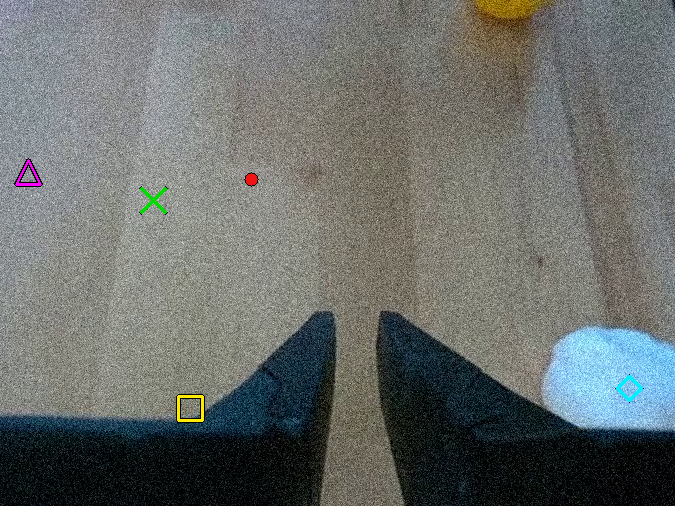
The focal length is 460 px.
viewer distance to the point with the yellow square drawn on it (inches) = 7.2
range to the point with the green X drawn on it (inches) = 8.4
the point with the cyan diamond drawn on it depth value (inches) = 7.0
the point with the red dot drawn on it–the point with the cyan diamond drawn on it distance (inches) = 7.2
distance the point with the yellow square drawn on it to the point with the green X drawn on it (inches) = 3.9
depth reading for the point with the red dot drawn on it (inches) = 8.9
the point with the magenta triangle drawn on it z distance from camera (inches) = 8.2
